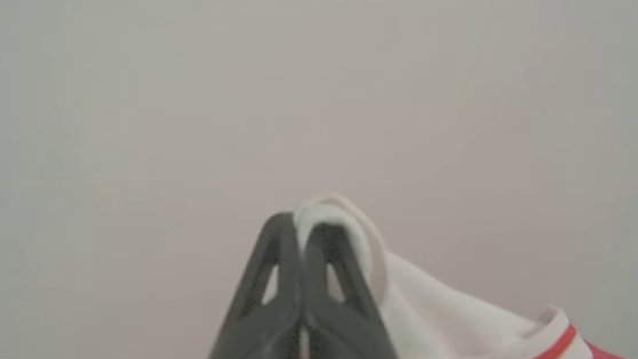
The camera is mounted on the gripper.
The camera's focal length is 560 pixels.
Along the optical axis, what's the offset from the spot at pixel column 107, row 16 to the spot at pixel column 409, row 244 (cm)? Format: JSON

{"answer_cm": 8.9}

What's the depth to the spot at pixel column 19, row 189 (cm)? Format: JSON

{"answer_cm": 21.4}

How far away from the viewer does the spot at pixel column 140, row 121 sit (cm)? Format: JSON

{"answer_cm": 21.5}

